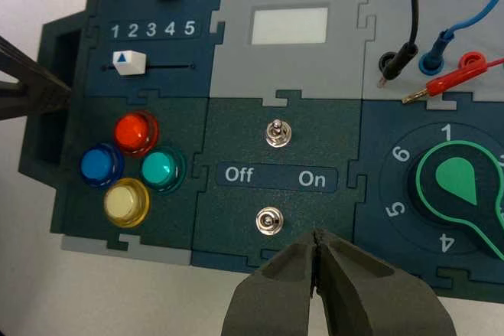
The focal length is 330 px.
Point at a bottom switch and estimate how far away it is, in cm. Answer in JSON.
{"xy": [268, 222], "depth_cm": 19.6}
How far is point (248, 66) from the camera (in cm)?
21.2
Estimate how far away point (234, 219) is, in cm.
20.2
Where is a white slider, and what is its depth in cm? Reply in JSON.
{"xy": [132, 61], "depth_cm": 21.4}
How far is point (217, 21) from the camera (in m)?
0.220
